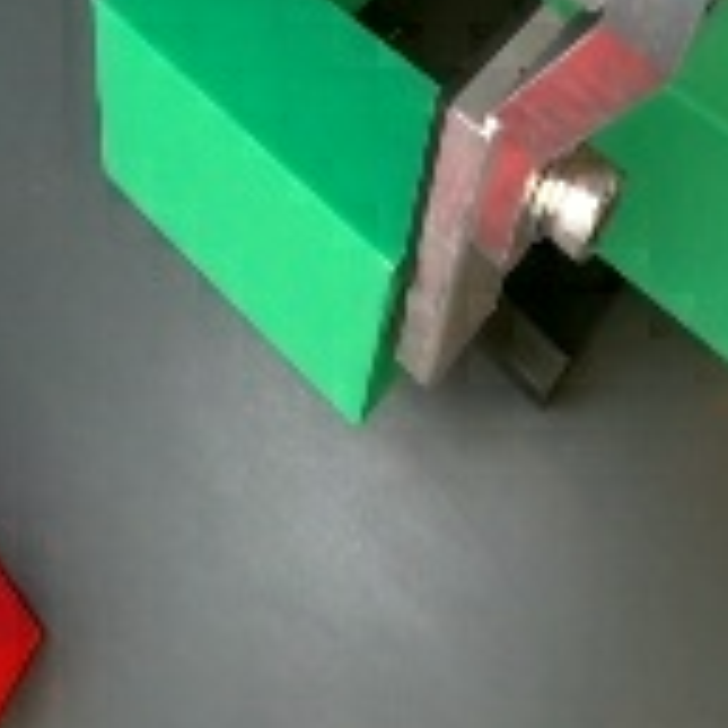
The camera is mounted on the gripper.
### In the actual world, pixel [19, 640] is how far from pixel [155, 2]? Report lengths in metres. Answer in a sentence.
I'd say 0.138 m.

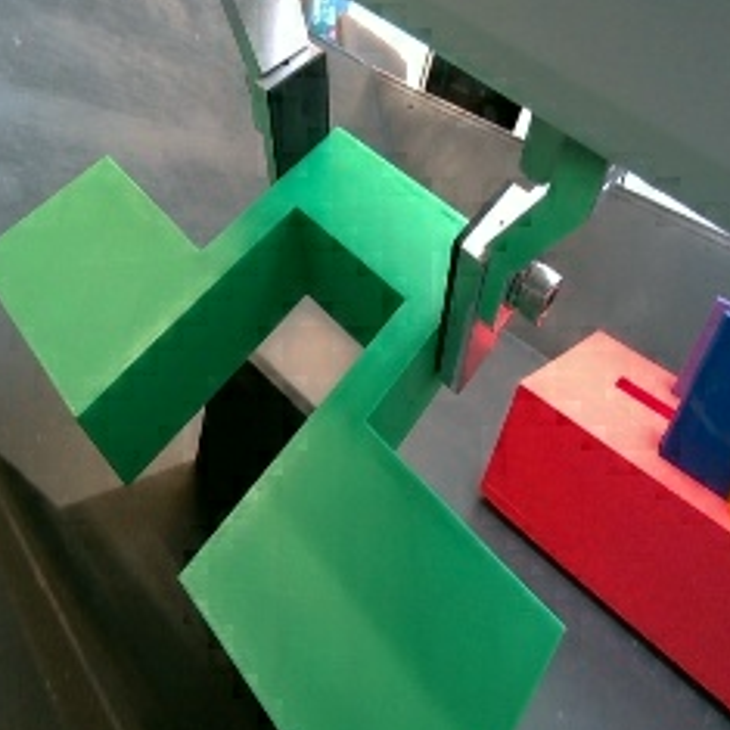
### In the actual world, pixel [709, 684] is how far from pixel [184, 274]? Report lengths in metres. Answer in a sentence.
I'd say 0.238 m.

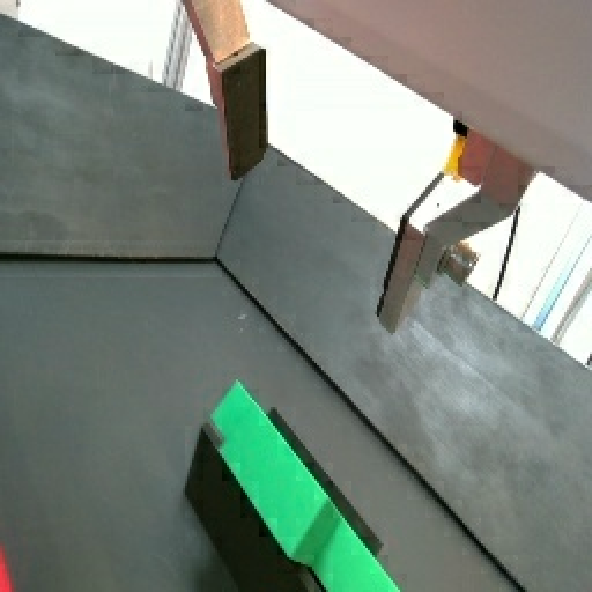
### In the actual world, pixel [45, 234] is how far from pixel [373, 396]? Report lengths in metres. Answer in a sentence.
I'd say 0.403 m.

